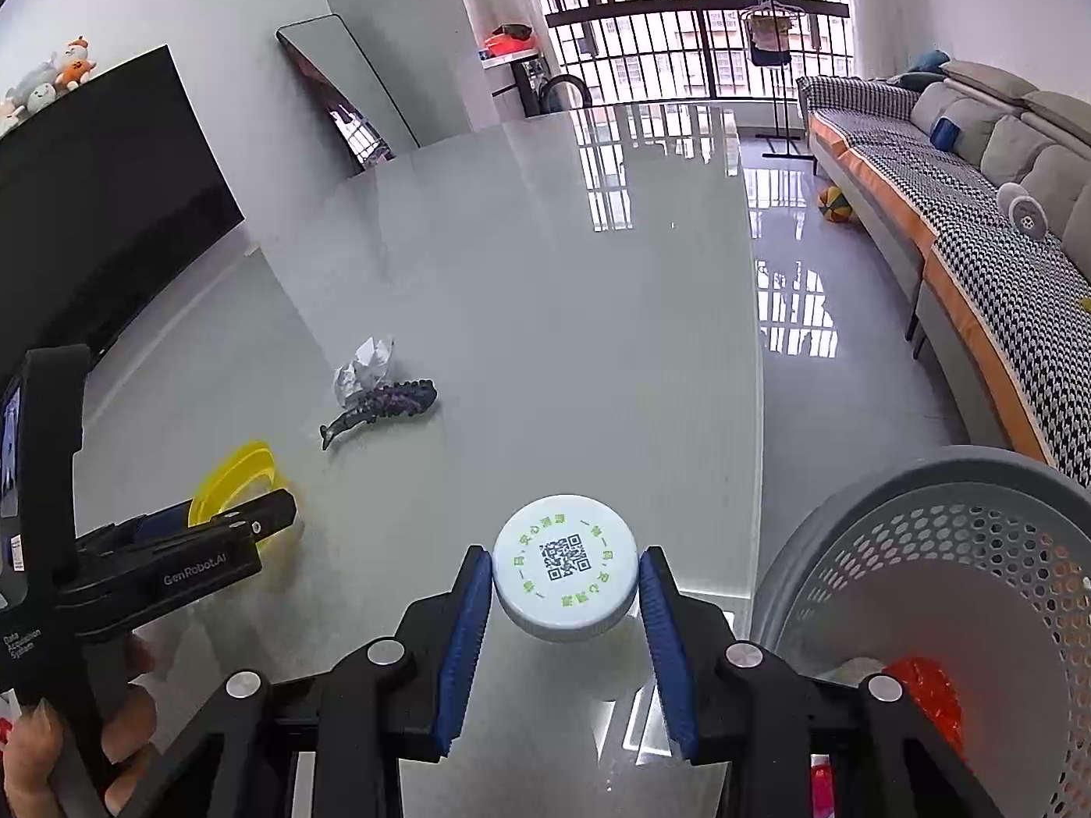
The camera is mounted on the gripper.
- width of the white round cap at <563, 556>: 1.4 inches
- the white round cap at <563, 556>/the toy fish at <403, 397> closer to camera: The white round cap
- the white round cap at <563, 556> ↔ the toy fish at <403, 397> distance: 6.4 inches
